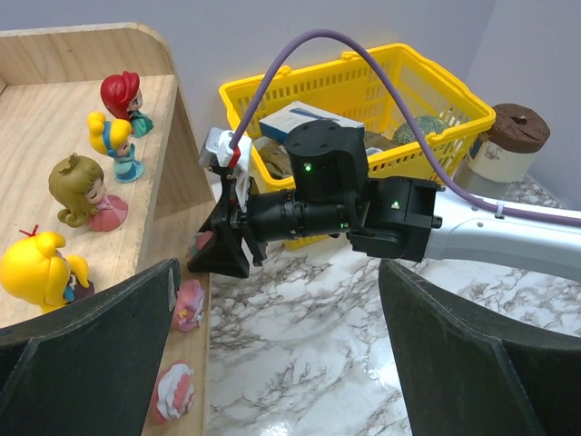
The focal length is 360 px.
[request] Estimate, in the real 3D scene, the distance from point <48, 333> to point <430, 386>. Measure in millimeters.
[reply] 93
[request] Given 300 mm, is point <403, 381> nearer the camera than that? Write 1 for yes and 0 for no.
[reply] 1
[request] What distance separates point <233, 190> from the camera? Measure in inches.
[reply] 14.4
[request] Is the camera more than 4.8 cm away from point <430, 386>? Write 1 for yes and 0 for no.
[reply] 1
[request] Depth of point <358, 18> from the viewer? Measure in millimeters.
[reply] 747
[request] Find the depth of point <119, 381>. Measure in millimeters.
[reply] 100
